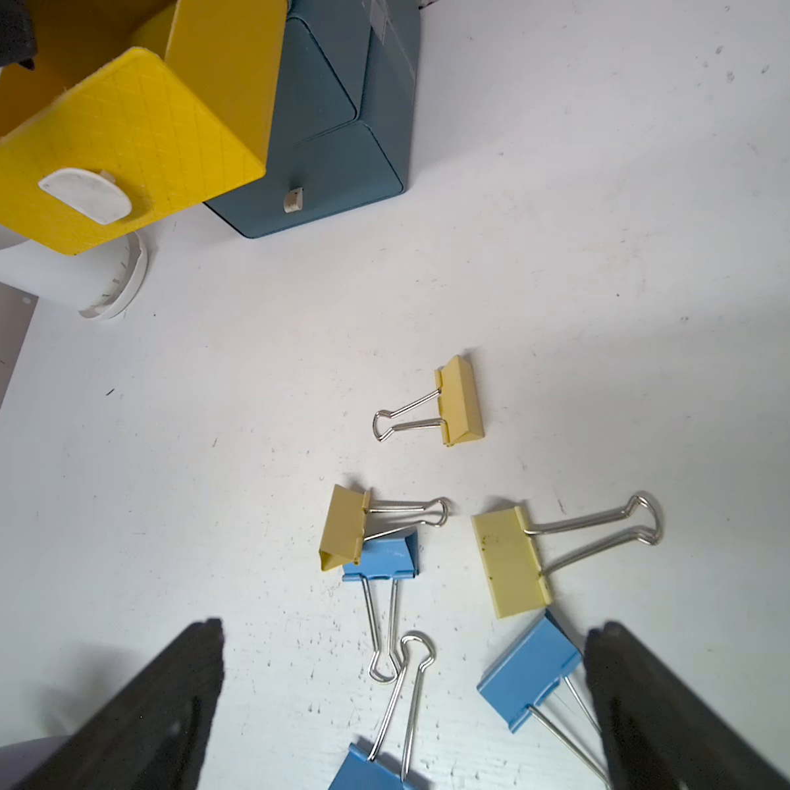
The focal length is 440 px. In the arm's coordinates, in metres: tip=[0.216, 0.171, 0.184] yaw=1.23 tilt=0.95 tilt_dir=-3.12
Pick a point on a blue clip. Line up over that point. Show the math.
Blue clip: pixel (540, 659)
Spot straight below the gripper: (539, 615)
Offset right in the image ≈ -0.002 m
Offset up in the image ≈ -0.019 m
Image right, in the arm's axes = (cos(yaw), sin(yaw)) = (cos(1.23), sin(1.23)) = (0.334, 0.942)
Image up, in the arm's axes = (-sin(yaw), cos(yaw)) = (-0.942, 0.334)
Move = offset right * image right + offset up * image up = -0.002 * (0.334, 0.942) + (-0.019) * (-0.942, 0.334) = (0.017, -0.008) m
Goal = tip + move = (0.216, 0.171) + (0.017, -0.008) = (0.233, 0.163) m
Distance to move = sqrt(0.017^2 + (-0.008)^2) = 0.019 m
Lined up before the move (within 0.02 m)? 0.019 < 0.02, so yes
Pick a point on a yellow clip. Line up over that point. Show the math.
Yellow clip: pixel (457, 421)
Spot straight below the gripper: (539, 615)
Offset right in the image ≈ -0.041 m
Offset up in the image ≈ 0.106 m
Image right, in the arm's axes = (cos(yaw), sin(yaw)) = (cos(1.23), sin(1.23)) = (0.334, 0.942)
Image up, in the arm's axes = (-sin(yaw), cos(yaw)) = (-0.942, 0.334)
Move = offset right * image right + offset up * image up = -0.041 * (0.334, 0.942) + 0.106 * (-0.942, 0.334) = (-0.114, -0.003) m
Goal = tip + move = (0.216, 0.171) + (-0.114, -0.003) = (0.102, 0.168) m
Distance to move = sqrt((-0.114)^2 + (-0.003)^2) = 0.114 m
Lined up before the move (within 0.02 m)? 0.114 >= 0.02, so no
